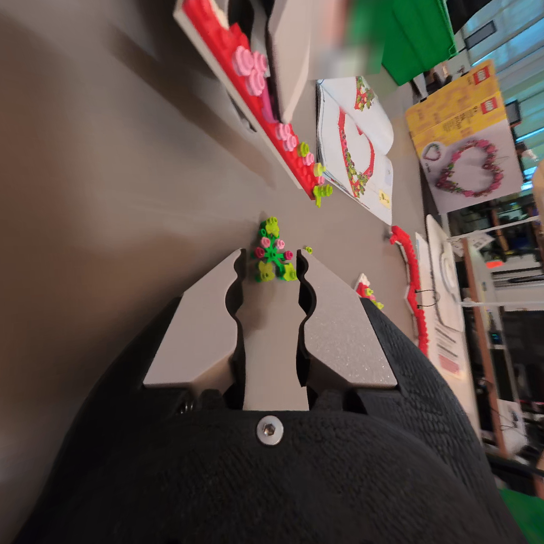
> I need to know which of point <494, 279> and point <286, 444> is farther from the camera.
point <494, 279>
> I need to know which of point <86, 276> and point <513, 84> is farther from the camera.
point <513, 84>
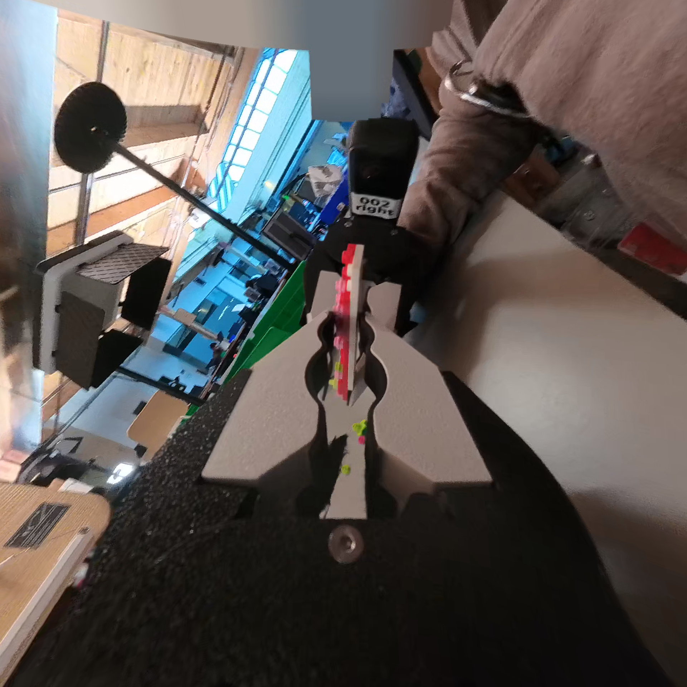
> I need to know which of point <682, 101> and point <333, 471> is farther from the camera.
point <333, 471>
> I need to know which of point <179, 457> and point <132, 320> is farther from the camera.
point <132, 320>
